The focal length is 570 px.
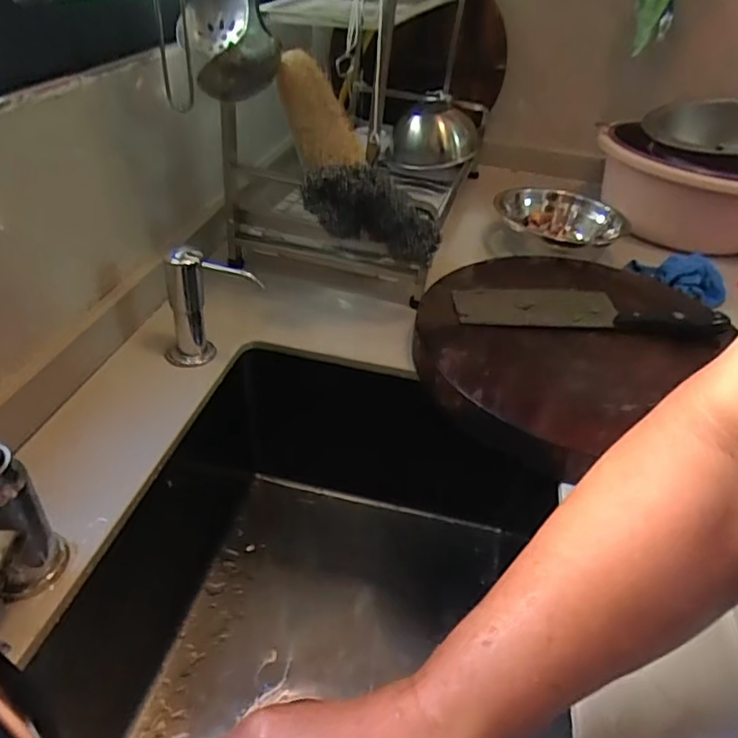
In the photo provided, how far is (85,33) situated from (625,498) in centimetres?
55.8

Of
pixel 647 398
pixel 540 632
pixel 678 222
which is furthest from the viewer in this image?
pixel 678 222

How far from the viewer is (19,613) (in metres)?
0.384

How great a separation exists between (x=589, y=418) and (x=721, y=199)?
581 millimetres

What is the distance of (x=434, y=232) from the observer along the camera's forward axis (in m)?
0.629

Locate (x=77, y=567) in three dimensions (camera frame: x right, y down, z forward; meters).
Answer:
(-0.210, 0.143, 0.413)

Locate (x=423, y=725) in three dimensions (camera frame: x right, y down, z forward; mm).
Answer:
(25, 166, 267)

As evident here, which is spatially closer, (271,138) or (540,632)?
(540,632)

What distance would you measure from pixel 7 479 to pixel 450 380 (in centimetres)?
36.0

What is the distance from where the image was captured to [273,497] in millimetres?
745

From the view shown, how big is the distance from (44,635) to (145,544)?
0.282m

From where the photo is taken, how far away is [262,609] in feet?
2.064

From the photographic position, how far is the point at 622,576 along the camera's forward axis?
281 millimetres

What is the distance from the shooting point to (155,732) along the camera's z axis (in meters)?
0.525

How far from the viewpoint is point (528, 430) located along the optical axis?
1.647 ft

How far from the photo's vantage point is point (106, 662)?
58.6cm

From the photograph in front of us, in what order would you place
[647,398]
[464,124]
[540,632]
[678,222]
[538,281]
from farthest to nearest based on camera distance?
1. [464,124]
2. [678,222]
3. [538,281]
4. [647,398]
5. [540,632]

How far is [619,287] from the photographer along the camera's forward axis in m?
0.757

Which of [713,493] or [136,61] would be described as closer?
[713,493]

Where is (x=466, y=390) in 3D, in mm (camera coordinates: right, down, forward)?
(91, 20, 536)

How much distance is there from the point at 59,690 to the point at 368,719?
0.425m

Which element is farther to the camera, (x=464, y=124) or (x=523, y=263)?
(x=464, y=124)

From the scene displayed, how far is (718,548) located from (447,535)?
1.491 feet
